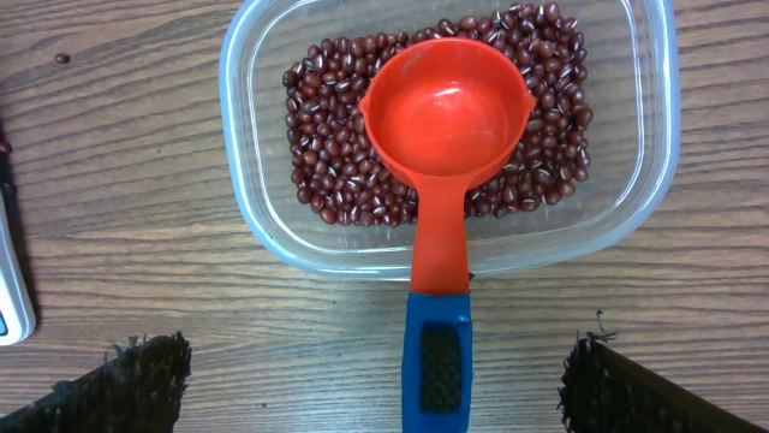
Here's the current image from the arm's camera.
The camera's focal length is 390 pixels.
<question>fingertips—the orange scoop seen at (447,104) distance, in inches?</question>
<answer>4.6 inches</answer>
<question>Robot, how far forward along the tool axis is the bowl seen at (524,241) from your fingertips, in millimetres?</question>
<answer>56 millimetres</answer>
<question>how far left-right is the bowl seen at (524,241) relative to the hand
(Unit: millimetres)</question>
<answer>right: 53 millimetres</answer>
